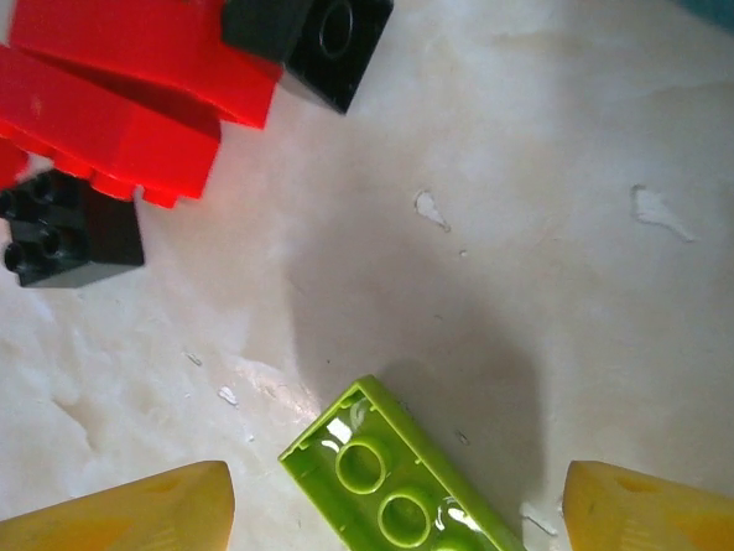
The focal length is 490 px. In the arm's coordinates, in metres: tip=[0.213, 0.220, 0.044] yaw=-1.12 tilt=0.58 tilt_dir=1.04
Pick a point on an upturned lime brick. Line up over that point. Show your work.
Upturned lime brick: pixel (415, 508)
Where the gripper would land: (431, 454)
Offset right in the image ≈ -0.007 m
Offset up in the image ≈ -0.016 m
Image right, in the arm's axes = (cos(yaw), sin(yaw)) = (cos(-1.12), sin(-1.12)) = (0.436, -0.900)
Image up, in the arm's axes = (-sin(yaw), cos(yaw)) = (0.900, 0.436)
Move = offset right × image right + offset up × image up = -0.007 × (0.436, -0.900) + (-0.016) × (0.900, 0.436) = (-0.017, -0.001) m
Goal = tip + move = (0.213, 0.220) + (-0.017, -0.001) = (0.196, 0.219) m
Length of the move = √((-0.017)² + (-0.001)²) = 0.017 m
Lined up already (within 0.02 m)? 0.017 < 0.02, so yes
